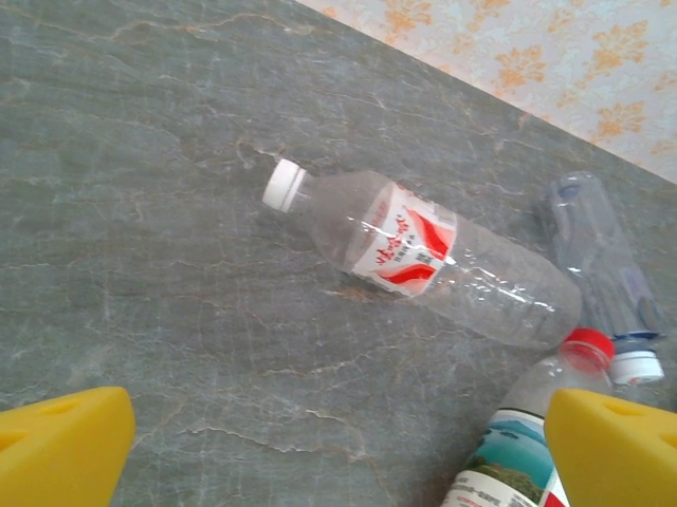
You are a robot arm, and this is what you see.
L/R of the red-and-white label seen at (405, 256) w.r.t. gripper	right
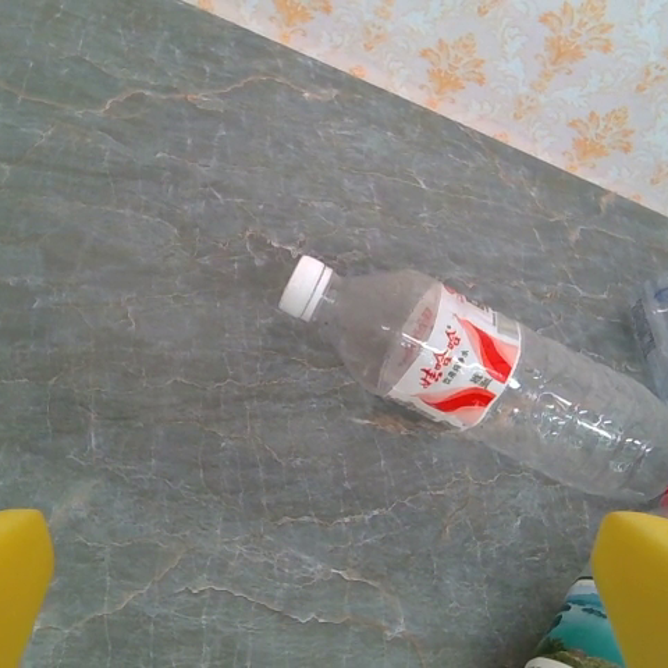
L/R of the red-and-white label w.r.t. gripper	right
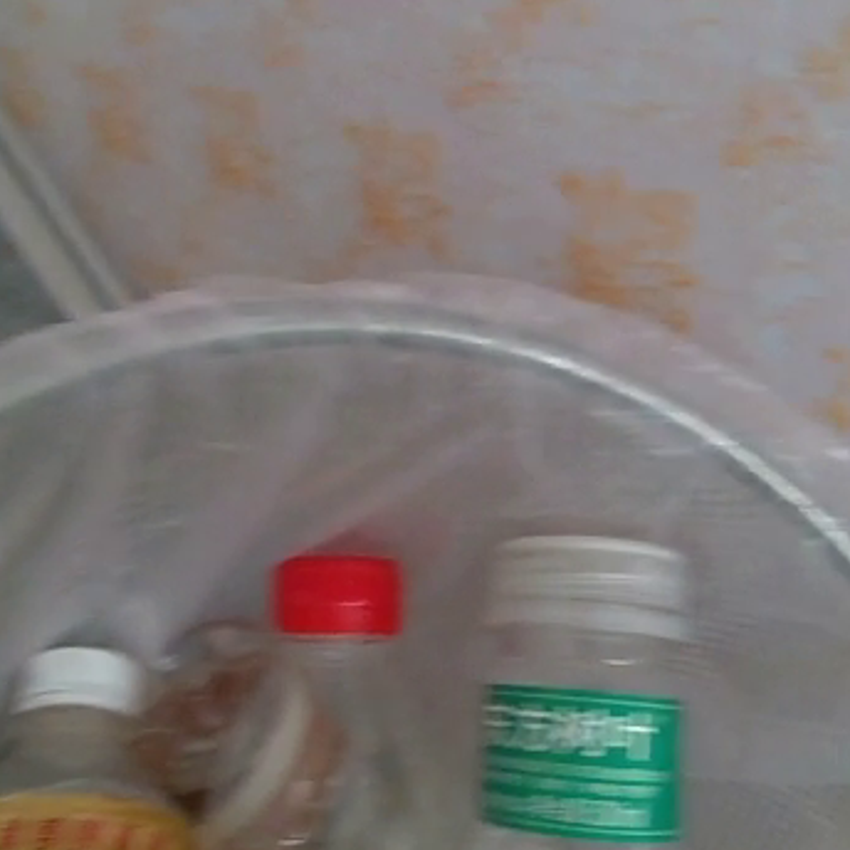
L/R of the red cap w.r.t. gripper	left
